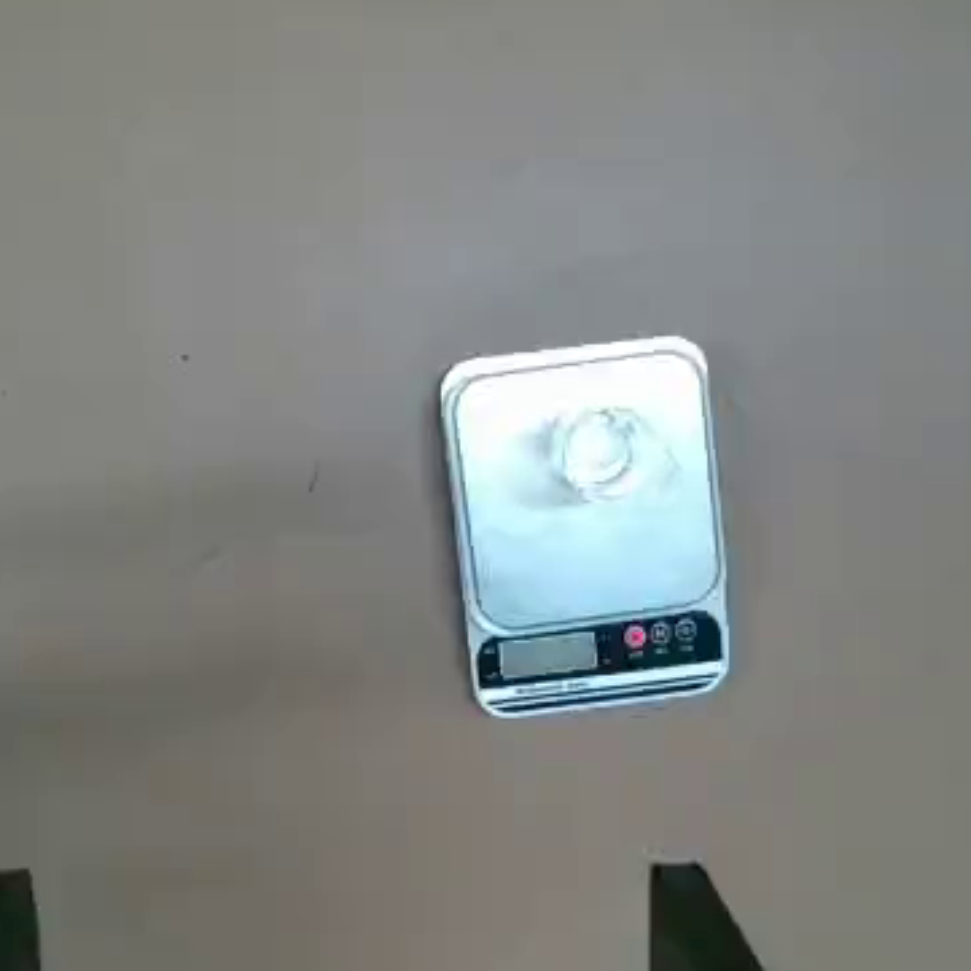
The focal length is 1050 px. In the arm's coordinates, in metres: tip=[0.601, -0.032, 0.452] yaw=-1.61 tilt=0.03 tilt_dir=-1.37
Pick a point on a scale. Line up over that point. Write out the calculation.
Scale: at (582, 455)
Spot straight below the gripper: (378, 518)
Error right in the picture ≈ 0.110 m
Error up in the picture ≈ 0.037 m
Picture right, in the arm's axes = (cos(yaw), sin(yaw)) = (cos(-1.61), sin(-1.61)) = (-0.039, -0.999)
Picture up, in the arm's axes = (-sin(yaw), cos(yaw)) = (0.999, -0.039)
Move = error right × picture right + error up × picture up = 0.110 × (-0.039, -0.999) + 0.037 × (0.999, -0.039) = (0.033, -0.111) m
Goal = tip + move = (0.601, -0.032) + (0.033, -0.111) = (0.634, -0.143) m
Length of the move = √(0.033² + (-0.111)²) = 0.116 m
Lined up before moving (within 0.02 m)? 0.116 ≥ 0.02, so no
